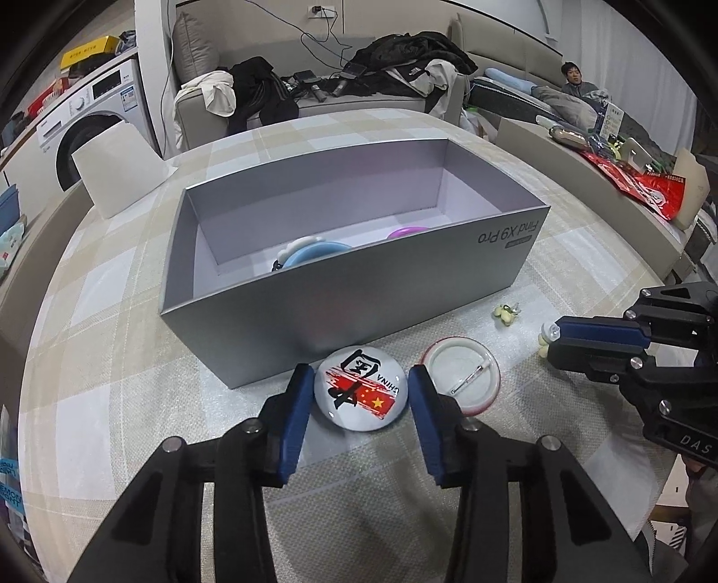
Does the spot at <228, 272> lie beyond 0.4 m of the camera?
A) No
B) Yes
A
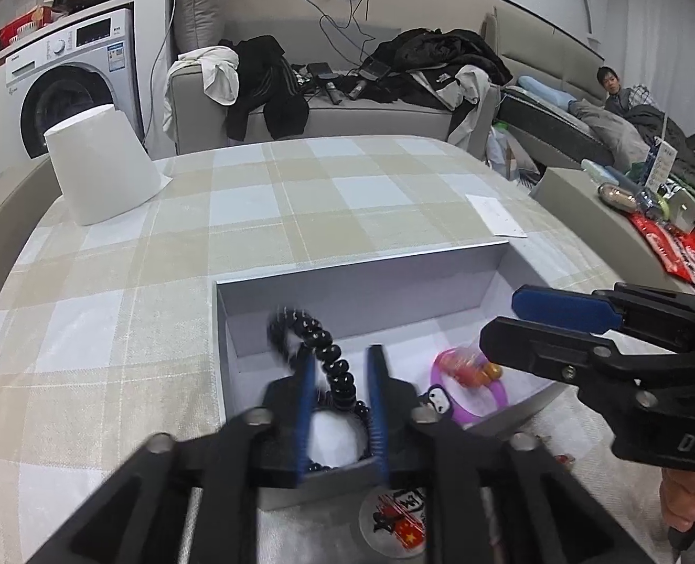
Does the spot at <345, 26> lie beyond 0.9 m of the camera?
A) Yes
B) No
A
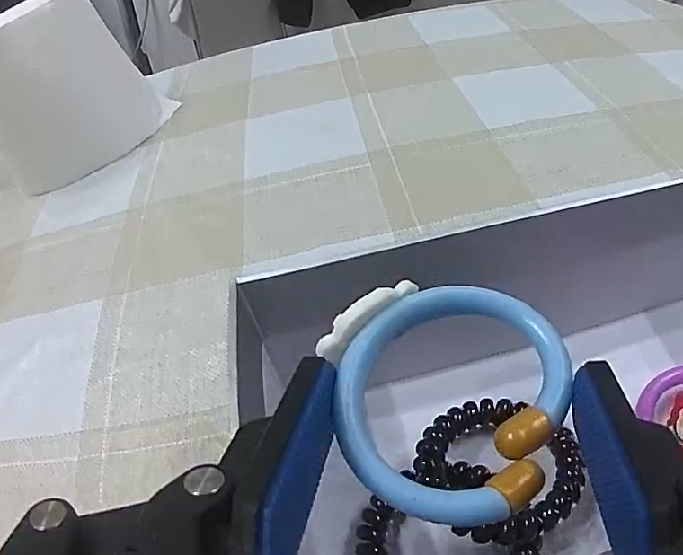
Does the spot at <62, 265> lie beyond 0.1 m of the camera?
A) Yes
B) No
A
